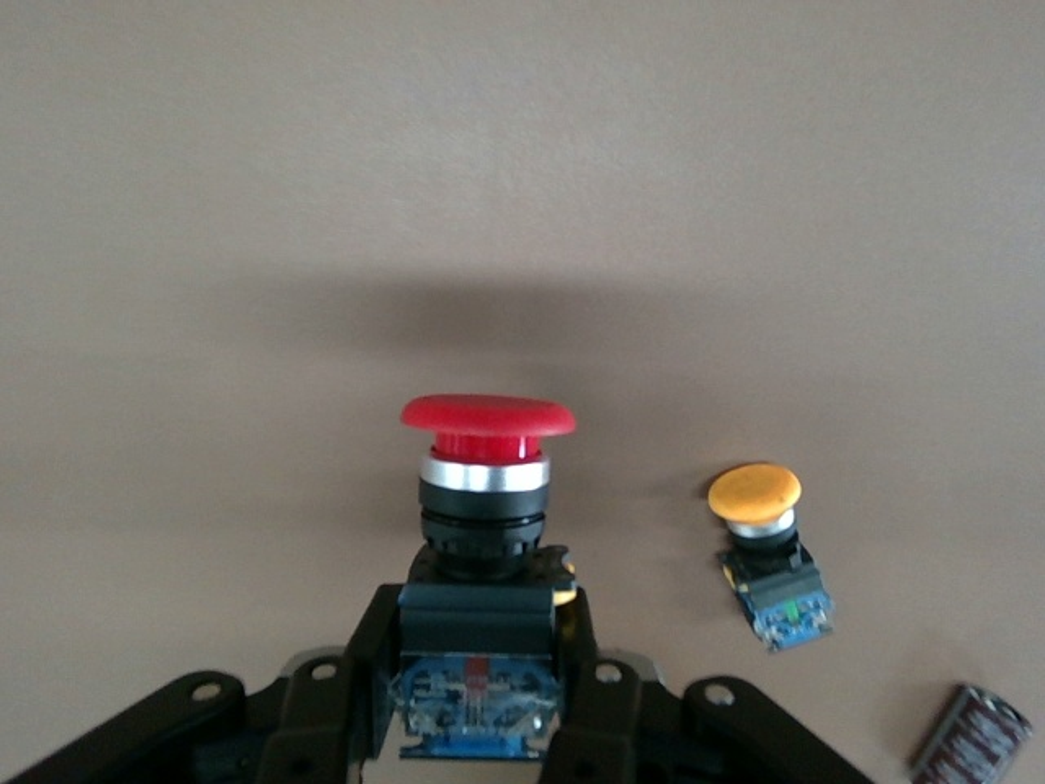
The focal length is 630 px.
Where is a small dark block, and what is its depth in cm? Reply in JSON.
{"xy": [964, 730], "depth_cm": 31.7}
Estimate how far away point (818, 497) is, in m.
0.298
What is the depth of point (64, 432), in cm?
27.5
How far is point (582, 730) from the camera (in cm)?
9.7
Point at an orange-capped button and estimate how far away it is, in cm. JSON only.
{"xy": [758, 494], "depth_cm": 27.1}
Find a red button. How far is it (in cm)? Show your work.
Pixel: (489, 418)
Opposite edges: (426, 430), (572, 430)
Size in pixels = 572 - 426 = 146 px
True size ~ 3.4 cm
Distance from the camera = focal length * true size / size in pixels = 630 * 3.4 / 146 = 14.7 cm
